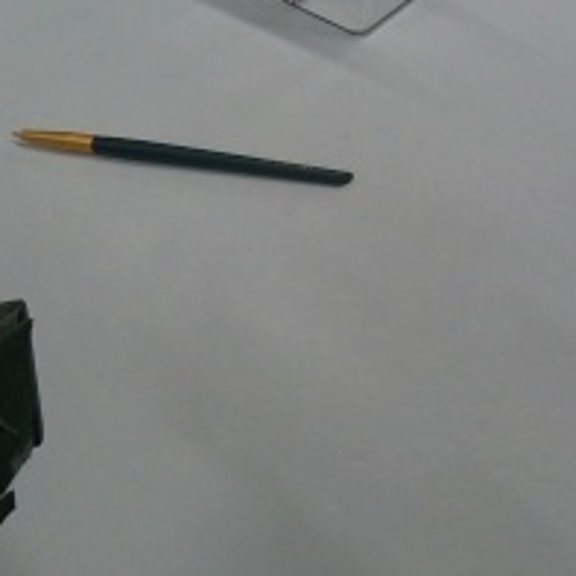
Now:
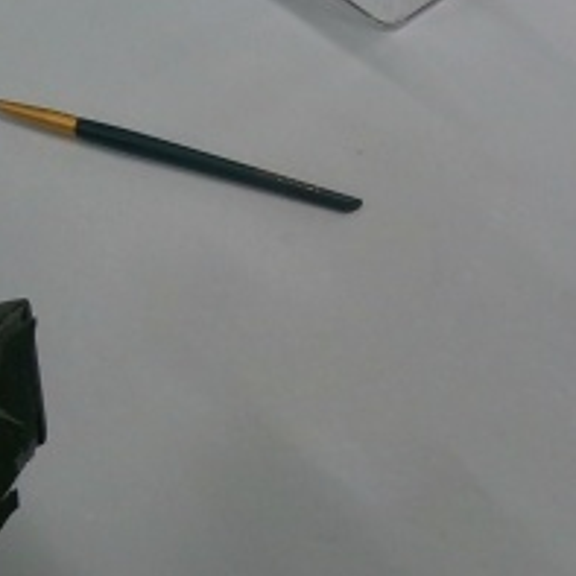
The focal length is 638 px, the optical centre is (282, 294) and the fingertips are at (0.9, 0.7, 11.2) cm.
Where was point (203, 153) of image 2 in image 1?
[204, 151]
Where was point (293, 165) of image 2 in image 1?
[286, 151]
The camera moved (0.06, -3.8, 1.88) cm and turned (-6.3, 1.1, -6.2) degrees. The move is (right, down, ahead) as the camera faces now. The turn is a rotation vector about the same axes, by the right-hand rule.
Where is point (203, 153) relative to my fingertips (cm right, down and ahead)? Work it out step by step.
In image 1: (204, 151)
Lens distortion: small
Corrected for the turn = (204, 151) rotated by (6.3, -1.1, 6.2) degrees = (209, 66)
Shift in y = 66 - 153 = -87 px
Pixels from centre = 66 - 294 = -228 px
Depth = (focal length * move down - pixels from centre * move ahead) / shift = (638 * (-3.8) - (-228) * 1.88) / (-87) = (-2424.4 - (-428.64)) / (-87) = -1995.76 / (-87) = 22.9 cm
Right of the camera = (x - centre x) * depth / focal length = (203 - 282) * 22.9 / 638 = -2.8 cm
Down from the camera = (y - centre y) * depth / focal length = (153 - 294) * 22.9 / 638 = -5.1 cm
From the fingertips = (right, down, depth) - fingertips = (-2.8, -5.1, 22.9) - (0.9, 0.7, 11.2) = (-3.7, -5.8, 11.7) cm
Between the fingers? no
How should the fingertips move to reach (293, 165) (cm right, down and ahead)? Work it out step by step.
In image 1: (286, 151)
Lens distortion: small
Corrected for the turn = (286, 151) rotated by (6.3, -1.1, 6.2) degrees = (293, 76)
Shift in y = 76 - 165 = -89 px
Pixels from centre = 76 - 294 = -218 px
Depth = (focal length * move down - pixels from centre * move ahead) / shift = (638 * (-3.8) - (-218) * 1.88) / (-89) = (-2424.4 - (-409.84)) / (-89) = -2014.56 / (-89) = 22.6 cm
Right of the camera = (x - centre x) * depth / focal length = (293 - 282) * 22.6 / 638 = 0.4 cm
Down from the camera = (y - centre y) * depth / focal length = (165 - 294) * 22.6 / 638 = -4.6 cm
From the fingertips = (right, down, depth) - fingertips = (0.4, -4.6, 22.6) - (0.9, 0.7, 11.2) = (-0.5, -5.3, 11.4) cm
Between the fingers? no
